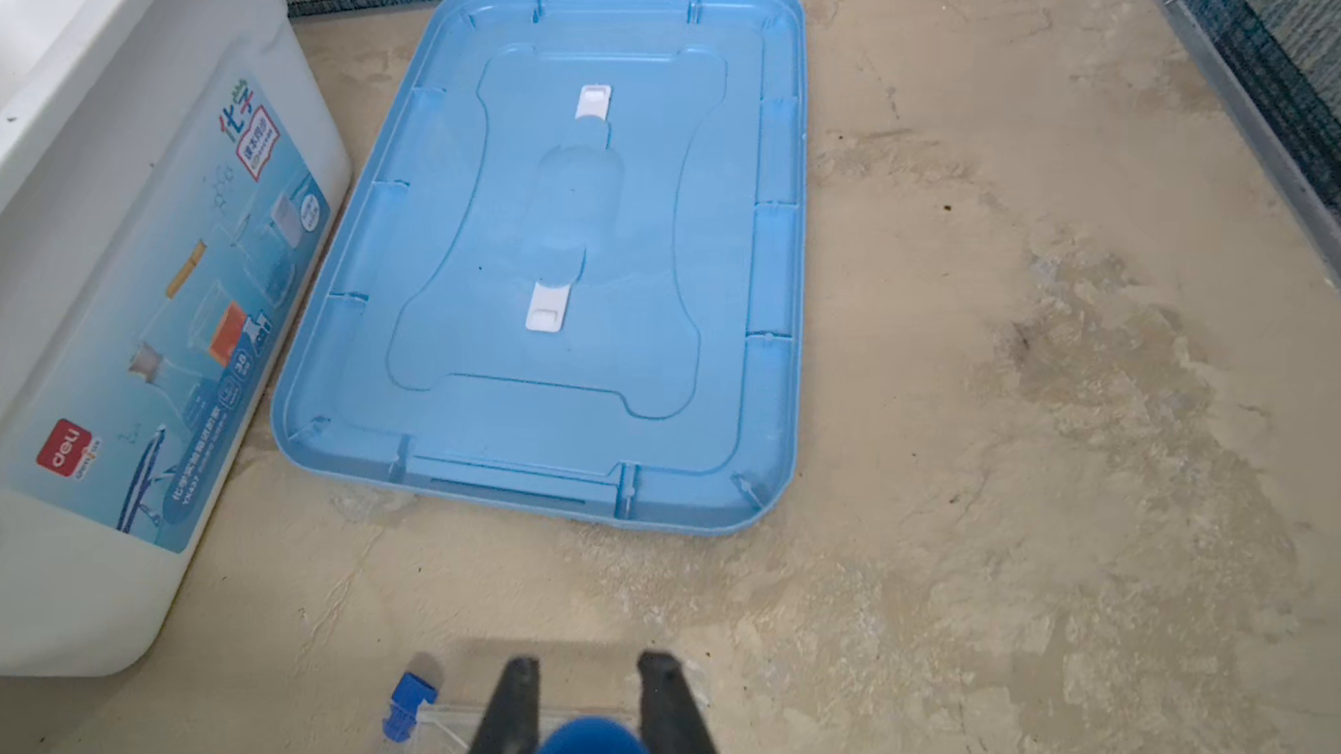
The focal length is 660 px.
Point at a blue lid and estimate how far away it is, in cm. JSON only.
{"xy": [545, 351], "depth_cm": 32.3}
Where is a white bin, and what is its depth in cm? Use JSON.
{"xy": [9, 161], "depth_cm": 18.3}
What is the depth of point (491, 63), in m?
0.431
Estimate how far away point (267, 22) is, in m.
0.302
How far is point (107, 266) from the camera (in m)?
0.230
